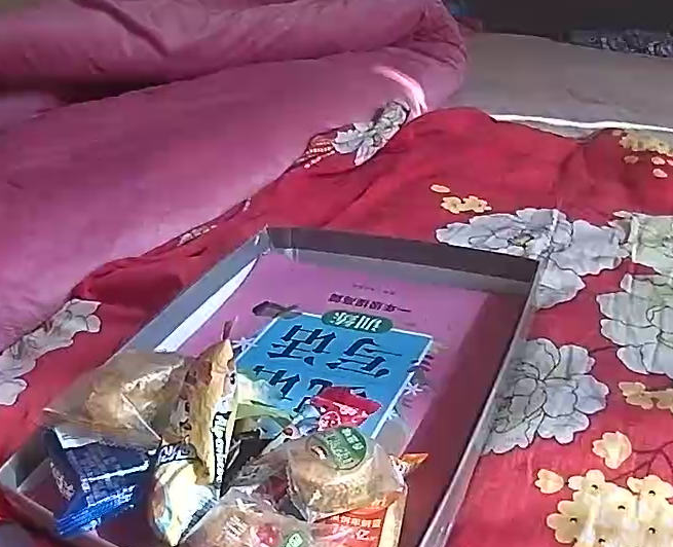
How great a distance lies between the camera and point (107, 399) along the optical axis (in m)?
0.273

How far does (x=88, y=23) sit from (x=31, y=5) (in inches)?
4.43

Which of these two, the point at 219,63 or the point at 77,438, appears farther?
the point at 219,63

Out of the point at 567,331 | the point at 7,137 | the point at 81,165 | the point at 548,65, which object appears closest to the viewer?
the point at 567,331

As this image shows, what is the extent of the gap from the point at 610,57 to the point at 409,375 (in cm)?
146.9

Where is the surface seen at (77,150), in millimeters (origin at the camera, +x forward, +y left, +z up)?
(620, 268, 138)

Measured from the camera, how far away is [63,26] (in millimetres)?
803

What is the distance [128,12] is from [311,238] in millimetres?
569

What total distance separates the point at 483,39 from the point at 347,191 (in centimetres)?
133.9

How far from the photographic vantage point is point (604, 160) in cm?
68.5

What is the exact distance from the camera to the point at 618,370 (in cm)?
35.2

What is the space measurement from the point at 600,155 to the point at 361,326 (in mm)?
441

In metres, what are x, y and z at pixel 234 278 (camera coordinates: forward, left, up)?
(0.485, 0.078, -0.003)

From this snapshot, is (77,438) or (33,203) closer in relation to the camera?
(77,438)

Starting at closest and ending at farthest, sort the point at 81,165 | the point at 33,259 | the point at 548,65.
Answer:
the point at 33,259 → the point at 81,165 → the point at 548,65

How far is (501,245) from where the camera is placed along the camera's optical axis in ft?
1.671

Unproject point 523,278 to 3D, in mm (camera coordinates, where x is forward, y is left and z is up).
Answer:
(431, -131, 0)

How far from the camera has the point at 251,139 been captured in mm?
691

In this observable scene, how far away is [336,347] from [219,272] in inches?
4.62

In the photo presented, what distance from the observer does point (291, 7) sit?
0.947 meters

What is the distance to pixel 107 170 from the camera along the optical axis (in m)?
0.580

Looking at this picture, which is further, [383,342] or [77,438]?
[383,342]

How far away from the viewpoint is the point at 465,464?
10.76 inches
